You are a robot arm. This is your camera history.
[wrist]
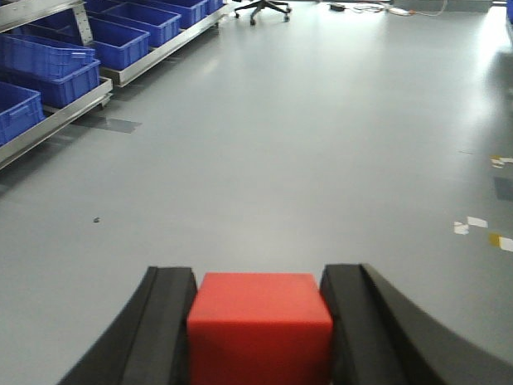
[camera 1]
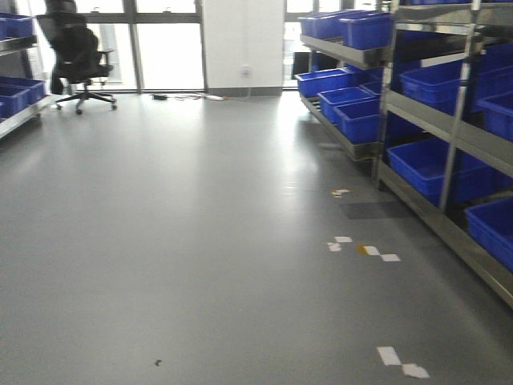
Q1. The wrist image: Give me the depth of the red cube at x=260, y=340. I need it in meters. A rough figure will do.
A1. roughly 0.1 m

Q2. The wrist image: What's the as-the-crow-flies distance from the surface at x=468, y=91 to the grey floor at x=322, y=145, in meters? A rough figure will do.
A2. roughly 1.5 m

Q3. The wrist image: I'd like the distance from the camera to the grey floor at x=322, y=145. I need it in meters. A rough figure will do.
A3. roughly 2.1 m

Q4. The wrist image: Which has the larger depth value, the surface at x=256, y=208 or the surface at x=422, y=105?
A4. the surface at x=422, y=105

